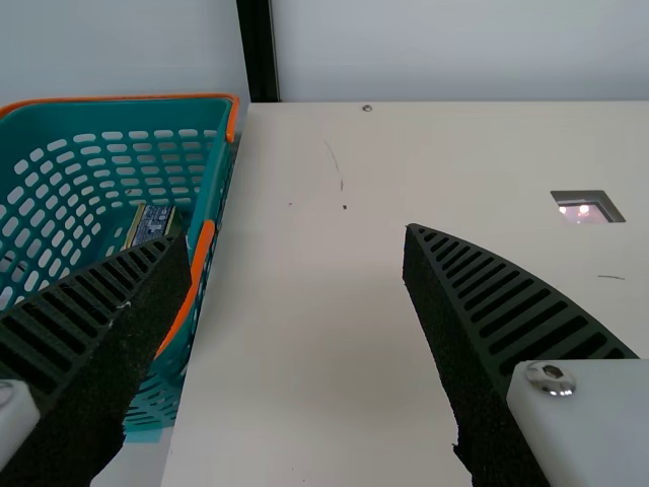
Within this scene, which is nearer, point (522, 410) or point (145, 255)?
point (522, 410)

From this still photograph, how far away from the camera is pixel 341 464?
0.275 metres

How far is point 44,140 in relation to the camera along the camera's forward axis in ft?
1.642

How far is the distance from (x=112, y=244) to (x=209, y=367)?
0.360 metres

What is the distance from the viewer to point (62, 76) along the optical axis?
58.9 cm

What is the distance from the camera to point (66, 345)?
8.2 centimetres

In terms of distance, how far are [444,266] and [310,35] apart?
0.530m

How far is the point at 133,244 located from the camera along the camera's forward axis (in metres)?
0.512

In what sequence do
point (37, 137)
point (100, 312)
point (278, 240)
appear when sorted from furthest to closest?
point (37, 137) → point (278, 240) → point (100, 312)

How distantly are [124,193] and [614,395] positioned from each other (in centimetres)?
64.6

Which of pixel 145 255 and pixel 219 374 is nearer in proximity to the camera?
pixel 145 255

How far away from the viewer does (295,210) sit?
0.438 meters

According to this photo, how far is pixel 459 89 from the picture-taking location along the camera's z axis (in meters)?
0.611

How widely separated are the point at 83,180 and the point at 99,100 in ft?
0.379

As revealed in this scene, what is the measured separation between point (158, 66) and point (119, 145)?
13.5 centimetres

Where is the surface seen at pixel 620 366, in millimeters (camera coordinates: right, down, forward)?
(52, 23, 69)

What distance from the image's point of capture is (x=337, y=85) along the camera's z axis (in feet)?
1.979

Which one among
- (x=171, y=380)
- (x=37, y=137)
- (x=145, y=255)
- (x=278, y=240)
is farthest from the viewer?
(x=37, y=137)

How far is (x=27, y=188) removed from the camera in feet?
1.533

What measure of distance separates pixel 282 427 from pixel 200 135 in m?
0.393

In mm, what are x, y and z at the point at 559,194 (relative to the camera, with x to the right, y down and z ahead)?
(272, -50, 455)

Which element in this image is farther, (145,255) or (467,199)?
(467,199)

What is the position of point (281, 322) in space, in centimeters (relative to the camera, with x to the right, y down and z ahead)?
(-3.8, 7.5, 34.9)
